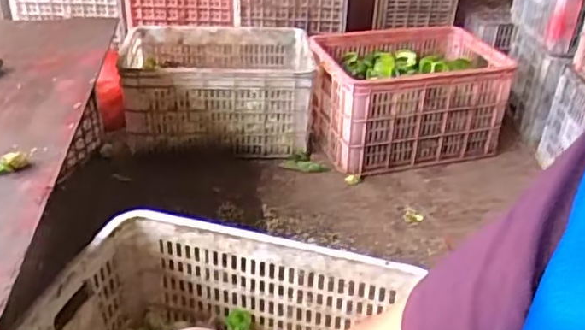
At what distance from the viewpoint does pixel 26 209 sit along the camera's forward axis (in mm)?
878

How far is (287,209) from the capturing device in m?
1.48

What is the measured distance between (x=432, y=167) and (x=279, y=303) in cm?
78.3

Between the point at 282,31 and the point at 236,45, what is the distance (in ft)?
0.46

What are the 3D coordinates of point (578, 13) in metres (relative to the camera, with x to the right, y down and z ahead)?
(0.755, -0.400, 1.569)

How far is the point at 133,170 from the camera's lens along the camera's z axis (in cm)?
166.4

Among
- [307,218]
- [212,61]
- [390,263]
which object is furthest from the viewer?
[212,61]

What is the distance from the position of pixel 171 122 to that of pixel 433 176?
716 millimetres

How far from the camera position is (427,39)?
1795 millimetres

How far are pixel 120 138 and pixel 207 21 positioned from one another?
19.52 inches

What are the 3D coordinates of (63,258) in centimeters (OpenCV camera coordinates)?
(-55.0, 22.5, 147.2)

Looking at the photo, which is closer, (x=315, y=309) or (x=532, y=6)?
(x=315, y=309)

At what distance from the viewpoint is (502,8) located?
76.21 inches

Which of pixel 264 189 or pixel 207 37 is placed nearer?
pixel 264 189

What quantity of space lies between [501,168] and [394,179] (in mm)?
323

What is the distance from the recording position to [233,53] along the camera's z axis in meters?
1.80

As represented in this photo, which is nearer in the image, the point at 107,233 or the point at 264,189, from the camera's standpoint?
the point at 107,233

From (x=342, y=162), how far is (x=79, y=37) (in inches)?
27.92

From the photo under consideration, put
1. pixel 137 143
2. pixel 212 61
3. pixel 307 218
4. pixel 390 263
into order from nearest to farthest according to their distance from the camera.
pixel 390 263 < pixel 307 218 < pixel 137 143 < pixel 212 61

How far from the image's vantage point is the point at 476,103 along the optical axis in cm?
159.7

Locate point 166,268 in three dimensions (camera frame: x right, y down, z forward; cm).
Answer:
(-21.4, 17.7, 103.6)

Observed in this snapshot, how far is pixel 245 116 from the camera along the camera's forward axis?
1.62 metres

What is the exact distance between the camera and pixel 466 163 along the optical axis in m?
1.66
